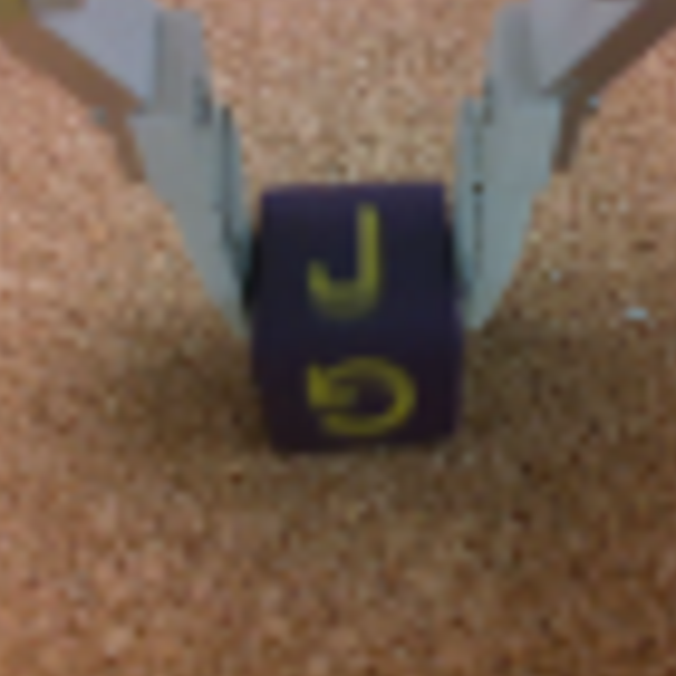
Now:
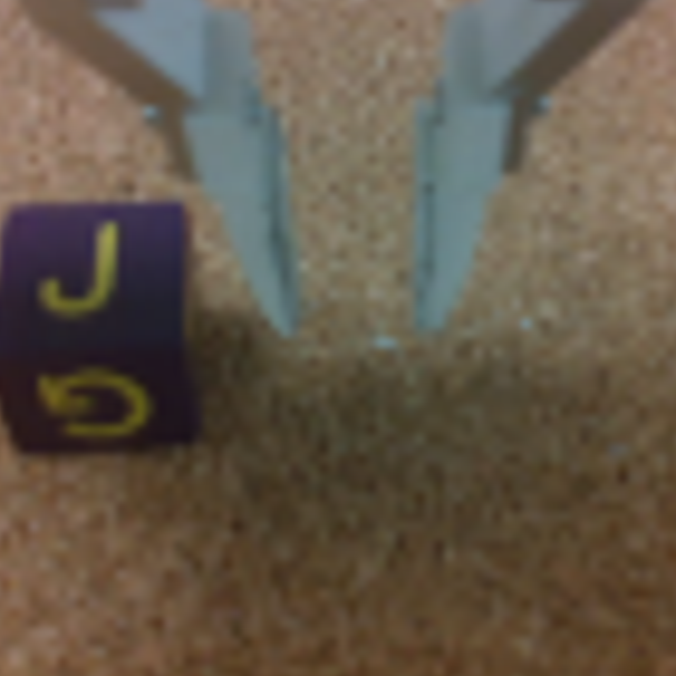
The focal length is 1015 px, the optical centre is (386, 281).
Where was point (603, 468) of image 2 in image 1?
out of view
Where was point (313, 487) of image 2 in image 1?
[593, 472]
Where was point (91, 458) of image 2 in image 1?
[354, 451]
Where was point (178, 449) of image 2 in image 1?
[440, 440]
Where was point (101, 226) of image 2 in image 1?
[360, 209]
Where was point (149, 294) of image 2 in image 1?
[422, 274]
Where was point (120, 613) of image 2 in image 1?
[417, 612]
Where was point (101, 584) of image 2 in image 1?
[391, 582]
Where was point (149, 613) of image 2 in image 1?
[448, 611]
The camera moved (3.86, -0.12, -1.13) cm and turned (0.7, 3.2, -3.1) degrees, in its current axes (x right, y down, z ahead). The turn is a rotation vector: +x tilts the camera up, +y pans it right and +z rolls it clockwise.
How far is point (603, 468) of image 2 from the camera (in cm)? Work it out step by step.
In image 1: out of view, so can't triangulate
Estimated depth ≈ 19.9 cm
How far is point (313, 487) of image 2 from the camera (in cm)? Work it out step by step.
In image 1: (593, 472)
Lens distortion: small
Corrected for the turn = (593, 472) rotated by (-0.7, -3.2, 3.1) degrees = (524, 492)
Parallax in x = 524 − 313 = 211 px
Pixels from centre = 524 − 386 = 138 px
Depth = (focal length × move right − pixels from centre × move ahead) / parallax = (1015 × 3.86 − 138 × (-1.13)) / 211 = (3917.9 − (-155.94)) / 211 = 4073.84 / 211 = 19.3 cm
